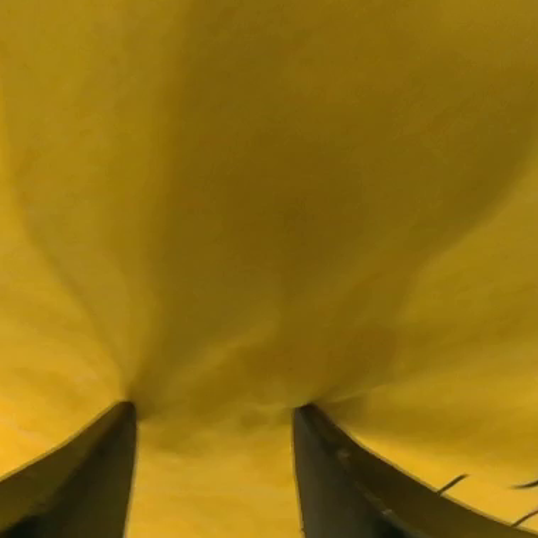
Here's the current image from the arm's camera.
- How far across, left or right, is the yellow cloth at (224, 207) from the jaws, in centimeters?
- right by 0.3 centimeters
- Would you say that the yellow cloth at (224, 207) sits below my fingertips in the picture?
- no
